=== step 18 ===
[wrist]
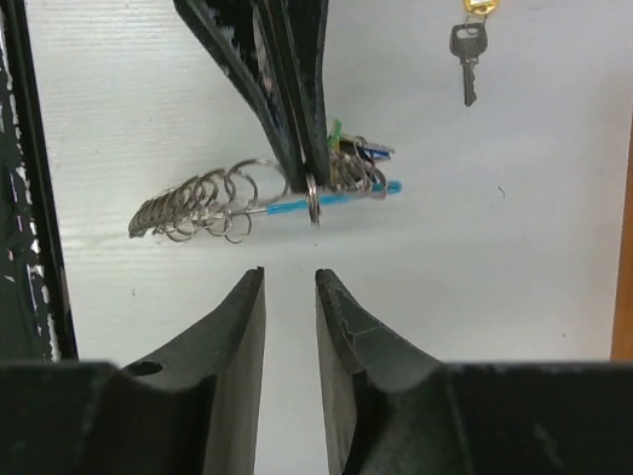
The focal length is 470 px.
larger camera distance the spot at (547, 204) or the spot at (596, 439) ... The spot at (547, 204)
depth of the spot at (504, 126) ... 327 millimetres
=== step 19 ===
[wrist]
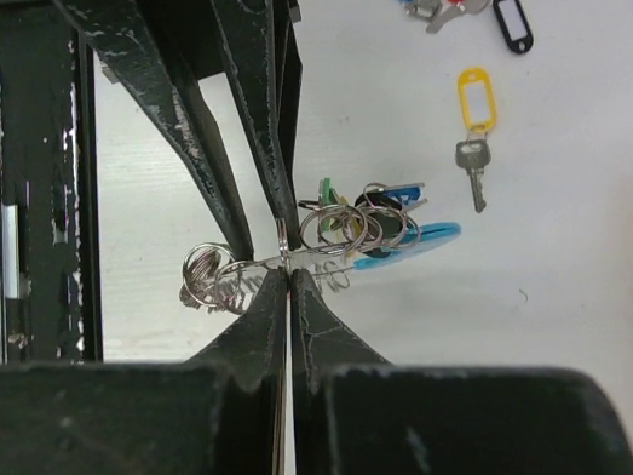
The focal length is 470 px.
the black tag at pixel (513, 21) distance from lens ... 343 millimetres
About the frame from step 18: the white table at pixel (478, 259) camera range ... 347 millimetres
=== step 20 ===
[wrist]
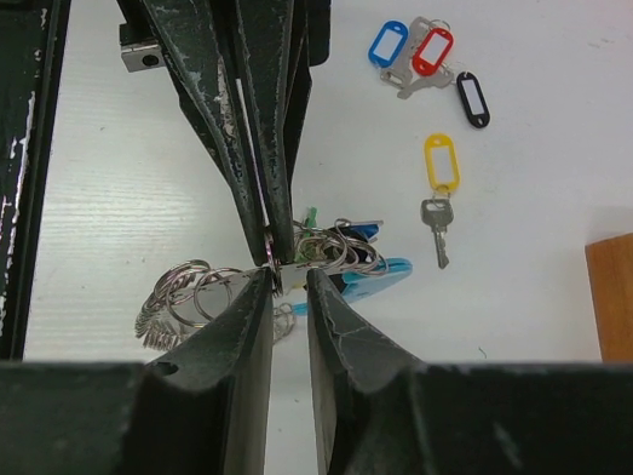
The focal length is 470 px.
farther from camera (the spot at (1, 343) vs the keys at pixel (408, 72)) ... The keys at pixel (408, 72)
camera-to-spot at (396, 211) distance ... 353 millimetres
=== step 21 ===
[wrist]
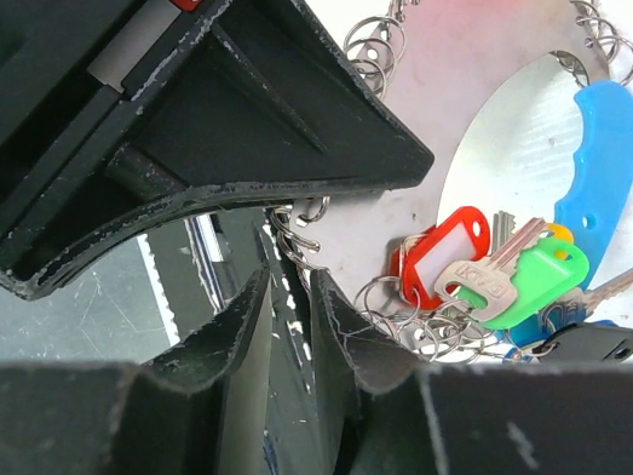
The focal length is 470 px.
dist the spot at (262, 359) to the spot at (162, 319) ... 299 millimetres
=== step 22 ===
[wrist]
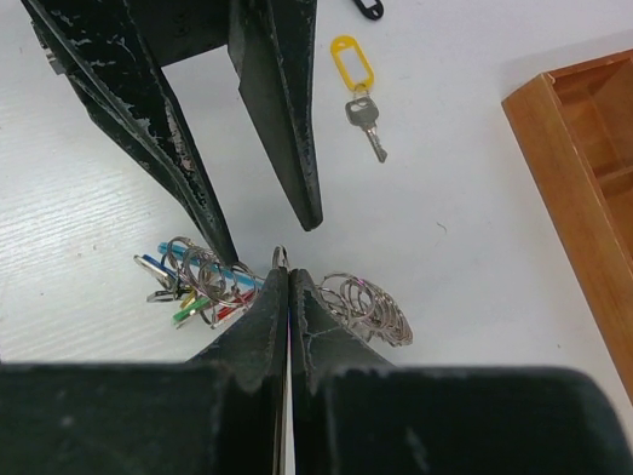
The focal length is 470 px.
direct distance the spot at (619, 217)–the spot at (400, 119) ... 200 millimetres
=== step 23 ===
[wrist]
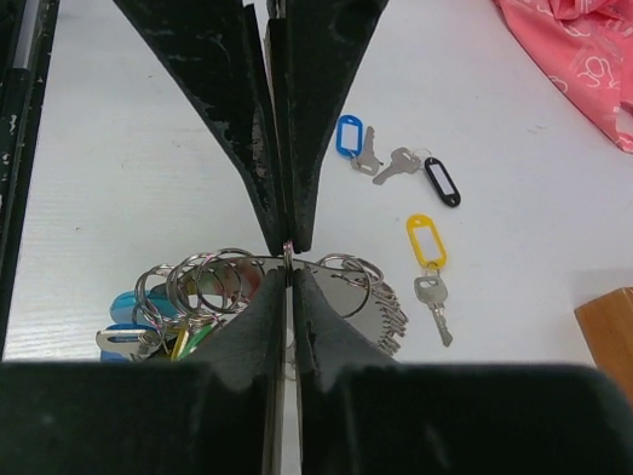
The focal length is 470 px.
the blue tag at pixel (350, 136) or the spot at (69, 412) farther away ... The blue tag at pixel (350, 136)
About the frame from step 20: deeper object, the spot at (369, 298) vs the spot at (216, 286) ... The spot at (369, 298)
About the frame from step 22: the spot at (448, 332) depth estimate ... 344 millimetres
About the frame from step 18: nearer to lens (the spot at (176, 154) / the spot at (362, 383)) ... The spot at (362, 383)
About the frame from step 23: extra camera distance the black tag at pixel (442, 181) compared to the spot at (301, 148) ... 303 millimetres
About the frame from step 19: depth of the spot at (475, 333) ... 339 millimetres
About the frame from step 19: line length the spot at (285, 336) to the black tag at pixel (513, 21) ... 339 millimetres
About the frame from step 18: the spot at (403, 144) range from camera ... 321 millimetres
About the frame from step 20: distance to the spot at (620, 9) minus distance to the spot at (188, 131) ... 101 millimetres
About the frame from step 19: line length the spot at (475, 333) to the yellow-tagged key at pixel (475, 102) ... 166 millimetres
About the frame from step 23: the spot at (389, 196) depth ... 387 millimetres
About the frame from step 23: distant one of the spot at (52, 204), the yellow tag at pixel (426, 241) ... The yellow tag at pixel (426, 241)
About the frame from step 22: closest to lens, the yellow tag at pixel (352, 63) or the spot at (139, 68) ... The spot at (139, 68)
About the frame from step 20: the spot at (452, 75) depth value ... 387 millimetres
